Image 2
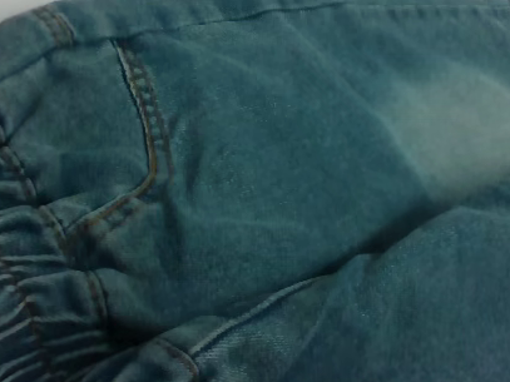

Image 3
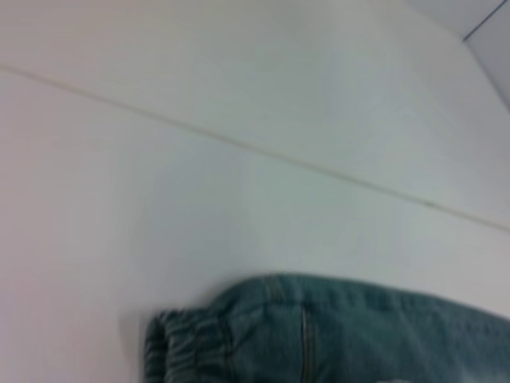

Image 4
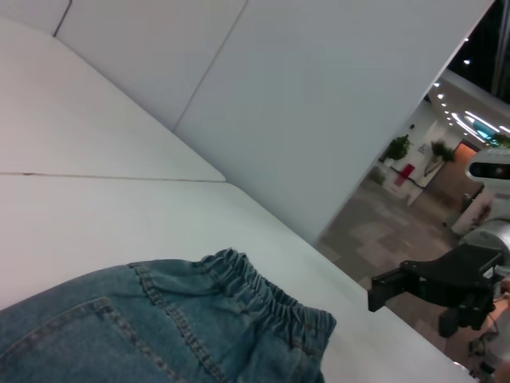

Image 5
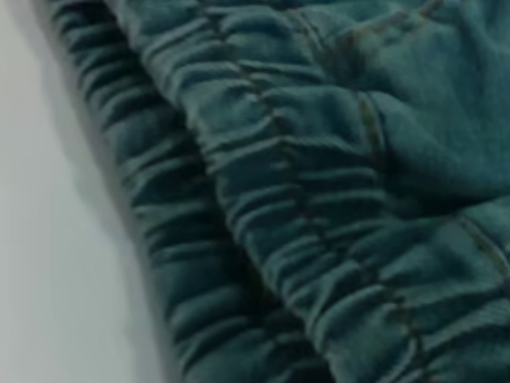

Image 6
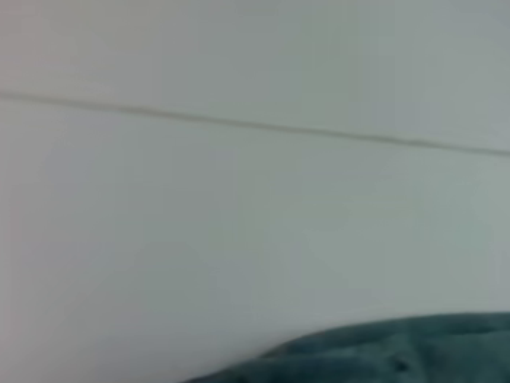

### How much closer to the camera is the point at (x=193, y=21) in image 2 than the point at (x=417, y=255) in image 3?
0.127 m

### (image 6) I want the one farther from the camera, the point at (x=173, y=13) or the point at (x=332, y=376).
the point at (x=173, y=13)

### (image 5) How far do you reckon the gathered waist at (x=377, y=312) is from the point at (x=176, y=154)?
0.051 m

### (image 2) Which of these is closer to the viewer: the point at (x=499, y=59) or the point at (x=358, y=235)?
the point at (x=358, y=235)

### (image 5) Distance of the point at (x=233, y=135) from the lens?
0.224 m

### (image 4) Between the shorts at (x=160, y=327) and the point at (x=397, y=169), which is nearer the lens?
the shorts at (x=160, y=327)

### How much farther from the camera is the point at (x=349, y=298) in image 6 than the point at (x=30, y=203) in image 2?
0.146 m

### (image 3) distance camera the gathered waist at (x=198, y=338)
0.270 m

